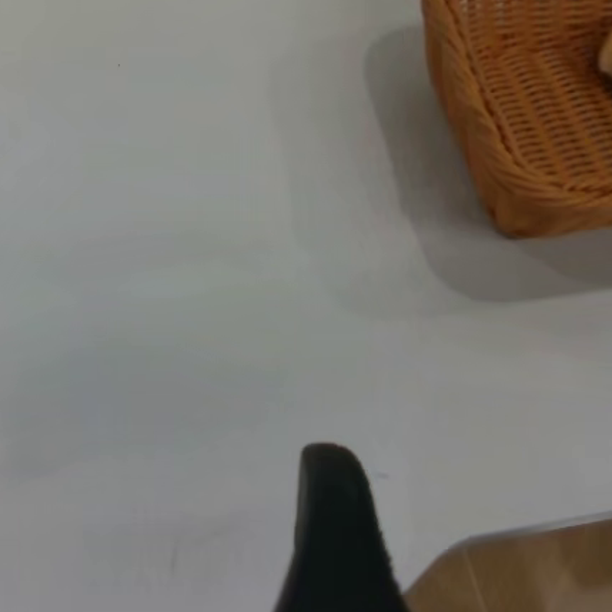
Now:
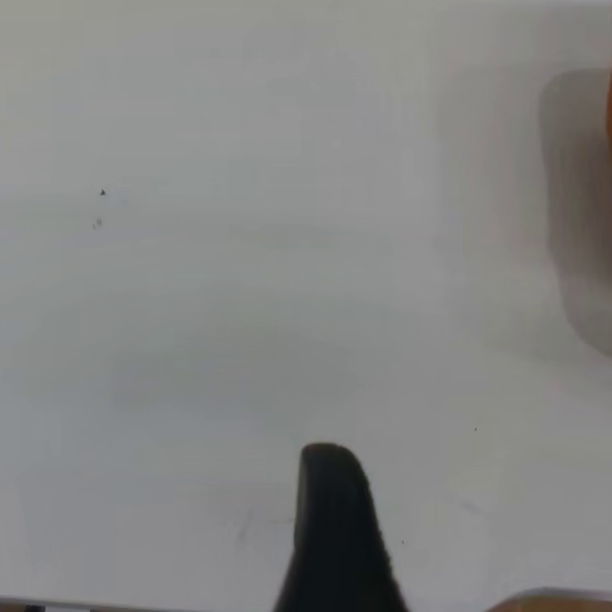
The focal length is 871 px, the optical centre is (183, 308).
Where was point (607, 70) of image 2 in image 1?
[419, 27]
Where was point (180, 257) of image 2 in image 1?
[53, 297]
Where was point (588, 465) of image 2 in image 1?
[482, 406]
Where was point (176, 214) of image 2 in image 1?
[39, 255]
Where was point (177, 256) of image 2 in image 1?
[49, 296]
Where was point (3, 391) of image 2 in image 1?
out of view
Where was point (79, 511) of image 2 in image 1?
[5, 580]
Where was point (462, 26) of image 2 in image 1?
[275, 11]
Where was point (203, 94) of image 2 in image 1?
[39, 129]
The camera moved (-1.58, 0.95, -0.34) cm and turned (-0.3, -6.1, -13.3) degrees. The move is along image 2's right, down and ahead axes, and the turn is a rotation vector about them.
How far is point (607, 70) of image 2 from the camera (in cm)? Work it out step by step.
Same point in image 1: (419, 27)
Lens distortion: too large to triangulate
Depth ≈ 55.1 cm
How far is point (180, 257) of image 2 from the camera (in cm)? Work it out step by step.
Same point in image 1: (53, 297)
Lens distortion: small
With the camera's turn undone = (53, 297) rotated by (0.3, 6.1, 13.3) degrees = (152, 274)
Shift in x = 152 - 180 = -28 px
Pixels from centre = 152 - 183 = -31 px
Depth = (focal length × move right - pixels from centre × move ahead) / shift = (871 × (-1.58) - (-31) × (-0.34)) / (-28) = (-1376.18 - 10.54) / (-28) = -1386.72 / (-28) = 49.5 cm
